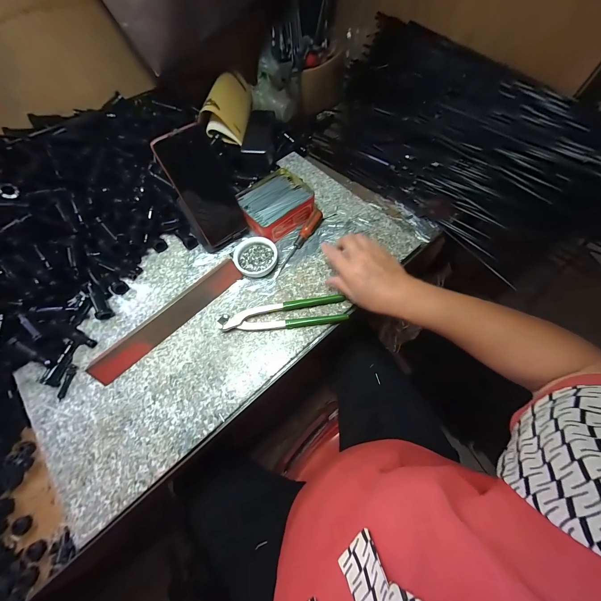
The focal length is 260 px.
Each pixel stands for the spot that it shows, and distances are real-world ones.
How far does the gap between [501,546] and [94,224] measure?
2.043 ft

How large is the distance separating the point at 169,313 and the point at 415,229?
1.545 ft

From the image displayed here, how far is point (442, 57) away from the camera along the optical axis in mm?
488

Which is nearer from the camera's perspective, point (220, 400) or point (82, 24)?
point (220, 400)

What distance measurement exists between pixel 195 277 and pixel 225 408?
0.748 feet

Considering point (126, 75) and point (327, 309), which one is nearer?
point (327, 309)

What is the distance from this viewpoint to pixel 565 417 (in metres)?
0.212

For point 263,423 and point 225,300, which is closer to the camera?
point 225,300

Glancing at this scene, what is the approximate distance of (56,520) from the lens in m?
0.335

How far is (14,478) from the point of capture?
35.5 centimetres

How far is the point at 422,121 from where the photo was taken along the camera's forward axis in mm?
507

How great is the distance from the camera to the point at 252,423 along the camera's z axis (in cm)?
88.6

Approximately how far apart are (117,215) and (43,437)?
35.5 cm

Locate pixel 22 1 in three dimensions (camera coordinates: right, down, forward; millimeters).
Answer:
(-406, -437, 375)

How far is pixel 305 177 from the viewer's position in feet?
1.796

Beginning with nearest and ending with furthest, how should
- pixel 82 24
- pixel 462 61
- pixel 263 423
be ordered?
pixel 82 24 < pixel 462 61 < pixel 263 423

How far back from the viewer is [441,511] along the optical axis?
0.203 m

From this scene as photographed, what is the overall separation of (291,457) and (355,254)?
2.660 ft

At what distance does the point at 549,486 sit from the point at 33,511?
579mm

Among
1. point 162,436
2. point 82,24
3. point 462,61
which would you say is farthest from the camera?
point 462,61

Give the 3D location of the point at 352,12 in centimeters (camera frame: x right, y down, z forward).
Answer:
(12.2, -67.4, 60.0)

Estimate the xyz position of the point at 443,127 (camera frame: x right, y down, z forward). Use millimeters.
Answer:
(273, -331, 491)

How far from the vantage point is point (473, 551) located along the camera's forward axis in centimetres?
17.3
